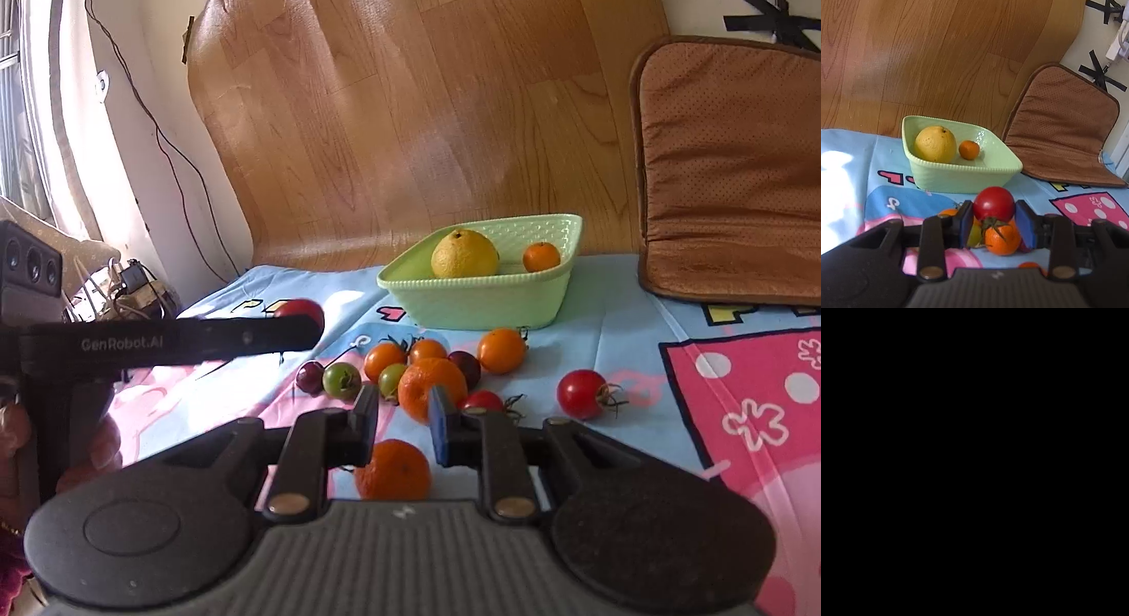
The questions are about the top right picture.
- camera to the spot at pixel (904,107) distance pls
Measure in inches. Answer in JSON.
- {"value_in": 17.1}
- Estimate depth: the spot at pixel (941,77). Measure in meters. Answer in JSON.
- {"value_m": 0.422}
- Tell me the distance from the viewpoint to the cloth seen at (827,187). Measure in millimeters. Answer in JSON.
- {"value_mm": 231}
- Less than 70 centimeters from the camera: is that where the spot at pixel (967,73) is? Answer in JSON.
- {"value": true}
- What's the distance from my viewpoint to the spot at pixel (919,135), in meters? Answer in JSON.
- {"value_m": 0.334}
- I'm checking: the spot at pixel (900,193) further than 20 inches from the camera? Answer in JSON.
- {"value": false}
